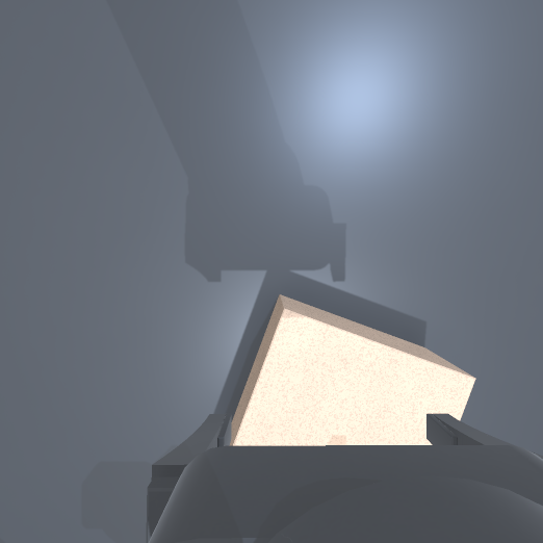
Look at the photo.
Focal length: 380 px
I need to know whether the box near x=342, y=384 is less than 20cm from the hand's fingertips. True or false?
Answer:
True.
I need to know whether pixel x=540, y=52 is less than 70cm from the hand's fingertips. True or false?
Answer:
True.
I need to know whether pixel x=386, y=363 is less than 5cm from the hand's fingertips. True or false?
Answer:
False.
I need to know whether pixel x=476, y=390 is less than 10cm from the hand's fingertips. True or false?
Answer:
False.
